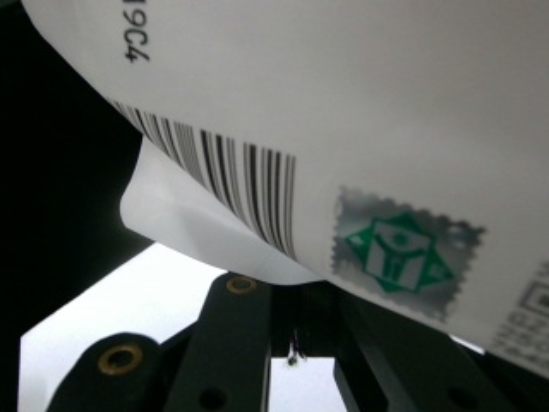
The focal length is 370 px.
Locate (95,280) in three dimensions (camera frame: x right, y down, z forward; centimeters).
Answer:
(-16.1, 6.7, 32.5)

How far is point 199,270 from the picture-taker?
29.1 centimetres

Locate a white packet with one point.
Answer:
[422, 121]

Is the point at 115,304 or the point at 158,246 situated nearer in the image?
the point at 115,304

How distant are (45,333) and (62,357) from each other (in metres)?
0.049

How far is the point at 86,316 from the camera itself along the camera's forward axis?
297 mm

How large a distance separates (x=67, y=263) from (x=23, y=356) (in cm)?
8.1

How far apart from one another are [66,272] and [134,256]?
59 mm

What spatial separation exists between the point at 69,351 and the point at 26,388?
1.42 inches

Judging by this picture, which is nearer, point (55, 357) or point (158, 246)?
point (55, 357)

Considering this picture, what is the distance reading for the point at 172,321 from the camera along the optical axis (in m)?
0.255

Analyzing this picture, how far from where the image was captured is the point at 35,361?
279 mm

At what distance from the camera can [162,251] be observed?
337 mm

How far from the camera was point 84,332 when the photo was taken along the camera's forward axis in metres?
0.281

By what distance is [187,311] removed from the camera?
0.257 meters

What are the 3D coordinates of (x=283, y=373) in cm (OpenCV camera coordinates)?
(0.4, 8.5, 18.8)

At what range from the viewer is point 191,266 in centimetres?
30.0
